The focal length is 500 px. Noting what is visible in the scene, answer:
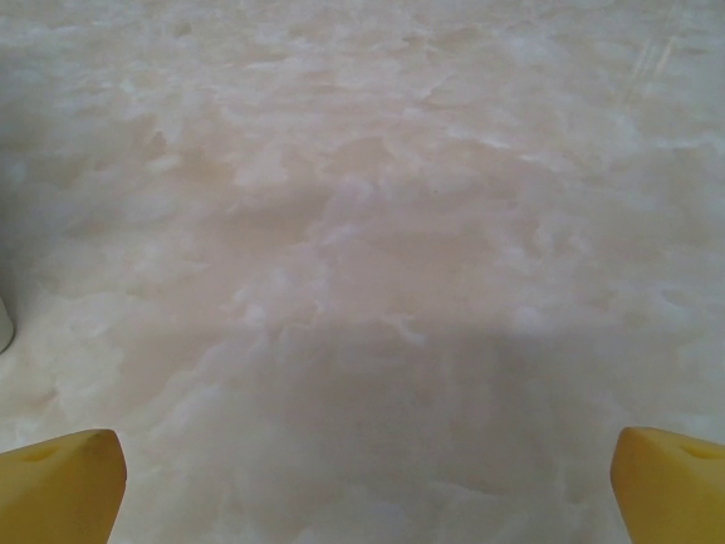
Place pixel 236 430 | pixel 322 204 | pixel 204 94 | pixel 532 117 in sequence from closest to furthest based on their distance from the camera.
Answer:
pixel 236 430
pixel 322 204
pixel 532 117
pixel 204 94

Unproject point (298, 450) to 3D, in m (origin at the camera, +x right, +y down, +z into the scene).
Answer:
(-0.023, 0.063, 0.176)

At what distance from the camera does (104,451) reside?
0.088 m

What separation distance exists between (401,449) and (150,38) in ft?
1.029

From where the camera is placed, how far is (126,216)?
0.243m

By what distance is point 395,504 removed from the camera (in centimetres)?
16.5

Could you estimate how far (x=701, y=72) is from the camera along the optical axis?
0.940 feet

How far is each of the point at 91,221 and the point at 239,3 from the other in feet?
0.681

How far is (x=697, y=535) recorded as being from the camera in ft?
0.237

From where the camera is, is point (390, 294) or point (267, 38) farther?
point (267, 38)

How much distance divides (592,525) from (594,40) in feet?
0.931

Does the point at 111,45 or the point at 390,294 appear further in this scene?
the point at 111,45

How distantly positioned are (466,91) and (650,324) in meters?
0.164

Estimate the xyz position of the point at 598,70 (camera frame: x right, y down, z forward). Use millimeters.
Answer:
(141, -120, 291)

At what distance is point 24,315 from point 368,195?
6.40 inches

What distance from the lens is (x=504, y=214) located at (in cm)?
23.3

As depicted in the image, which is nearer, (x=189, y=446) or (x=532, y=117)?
(x=189, y=446)

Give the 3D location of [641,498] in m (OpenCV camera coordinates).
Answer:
(0.049, 0.040, 0.086)

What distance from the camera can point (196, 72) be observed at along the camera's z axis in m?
0.307

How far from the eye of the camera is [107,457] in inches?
3.52

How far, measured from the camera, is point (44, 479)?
0.073 metres

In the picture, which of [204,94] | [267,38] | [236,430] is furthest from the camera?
[267,38]
